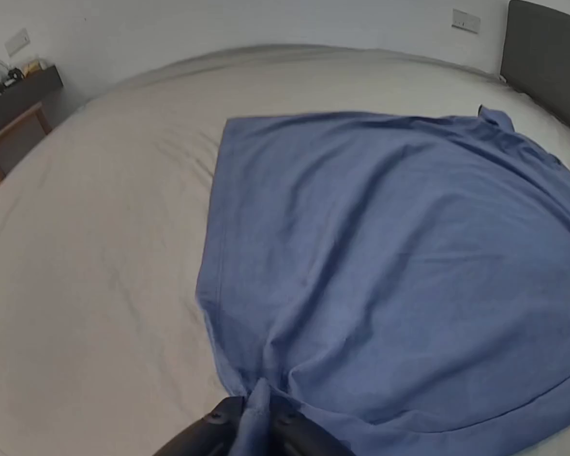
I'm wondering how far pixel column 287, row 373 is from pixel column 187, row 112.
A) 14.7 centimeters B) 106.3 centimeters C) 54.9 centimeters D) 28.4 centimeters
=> C
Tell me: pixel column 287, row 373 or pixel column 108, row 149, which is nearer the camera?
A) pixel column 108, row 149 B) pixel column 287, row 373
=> B
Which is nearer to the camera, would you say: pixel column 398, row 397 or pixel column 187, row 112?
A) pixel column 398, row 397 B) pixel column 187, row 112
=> A
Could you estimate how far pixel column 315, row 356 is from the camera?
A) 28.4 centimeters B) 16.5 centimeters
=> B
